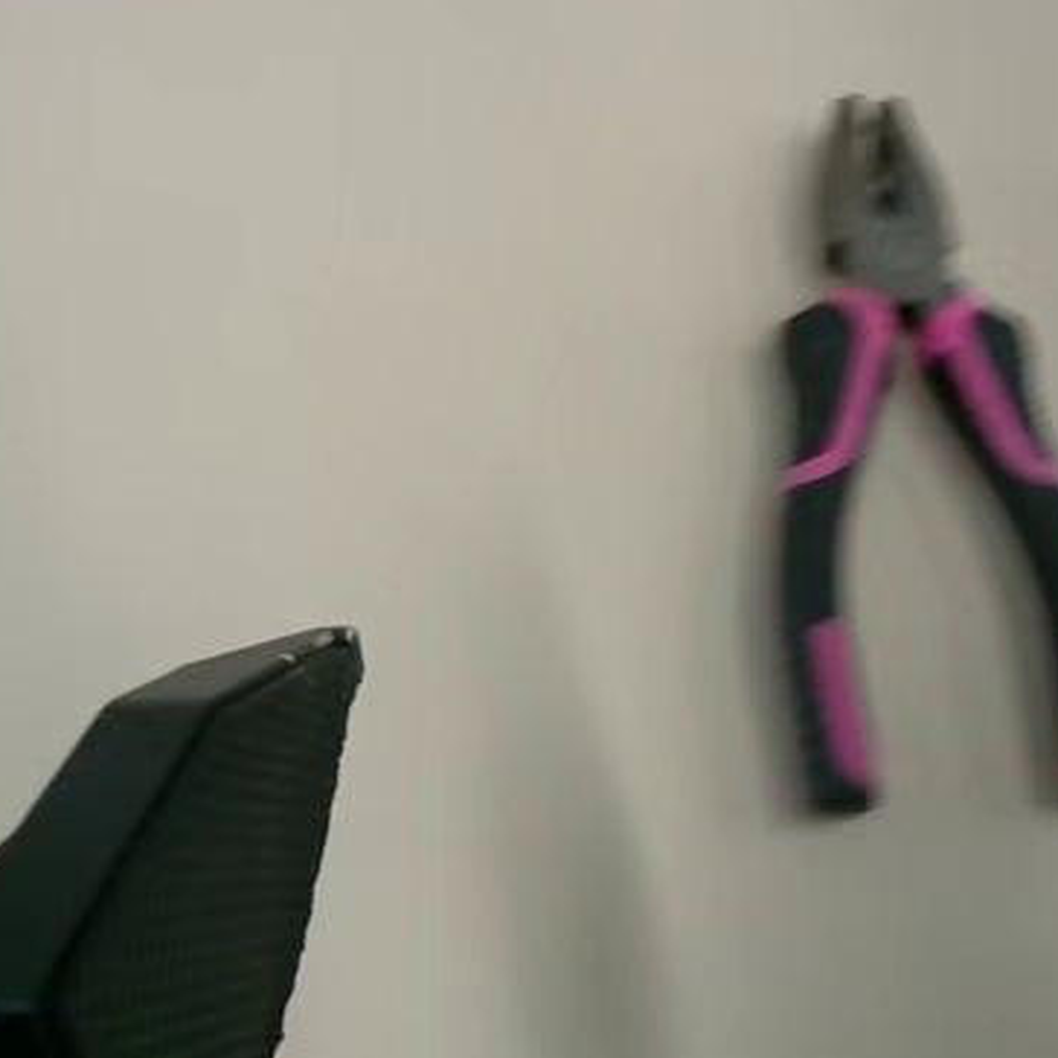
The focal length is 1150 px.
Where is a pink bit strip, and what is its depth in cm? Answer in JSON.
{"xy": [949, 335], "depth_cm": 22.4}
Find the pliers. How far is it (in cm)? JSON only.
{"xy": [885, 225], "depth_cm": 23.9}
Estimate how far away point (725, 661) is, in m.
0.22
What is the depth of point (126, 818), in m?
0.06
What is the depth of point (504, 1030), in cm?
18.6
